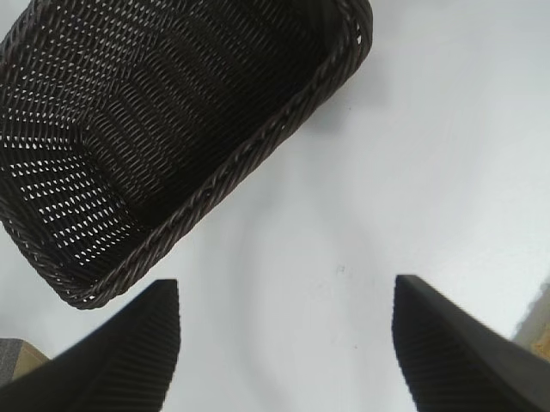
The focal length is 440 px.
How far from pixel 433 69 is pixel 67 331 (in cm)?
40.1

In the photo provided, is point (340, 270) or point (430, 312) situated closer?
point (430, 312)

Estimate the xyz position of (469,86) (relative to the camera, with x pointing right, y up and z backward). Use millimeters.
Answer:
(138, 79, -320)

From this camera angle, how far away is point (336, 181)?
0.355m

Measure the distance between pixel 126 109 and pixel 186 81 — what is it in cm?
6.2

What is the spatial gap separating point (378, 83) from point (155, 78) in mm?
187

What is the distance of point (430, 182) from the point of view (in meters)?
0.332

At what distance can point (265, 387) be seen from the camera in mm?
373

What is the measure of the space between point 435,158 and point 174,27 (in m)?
0.239

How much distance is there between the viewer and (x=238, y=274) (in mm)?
381

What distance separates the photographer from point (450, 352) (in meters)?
0.087

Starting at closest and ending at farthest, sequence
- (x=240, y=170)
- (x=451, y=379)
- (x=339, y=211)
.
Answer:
(x=451, y=379) → (x=240, y=170) → (x=339, y=211)

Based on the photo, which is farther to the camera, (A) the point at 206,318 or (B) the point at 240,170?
(A) the point at 206,318

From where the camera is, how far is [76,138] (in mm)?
399

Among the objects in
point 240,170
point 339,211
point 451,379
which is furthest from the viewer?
point 339,211

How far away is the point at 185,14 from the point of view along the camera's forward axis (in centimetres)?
37.2

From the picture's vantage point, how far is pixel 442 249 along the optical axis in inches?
13.00

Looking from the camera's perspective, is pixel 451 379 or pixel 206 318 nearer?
pixel 451 379

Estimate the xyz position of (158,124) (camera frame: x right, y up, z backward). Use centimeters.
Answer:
(-10.3, 6.2, -38.1)

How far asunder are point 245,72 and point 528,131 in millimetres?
215

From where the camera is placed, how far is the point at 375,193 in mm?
345

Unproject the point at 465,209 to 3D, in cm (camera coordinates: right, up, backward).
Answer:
(13.7, -1.0, -32.5)

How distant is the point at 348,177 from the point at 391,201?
38 millimetres
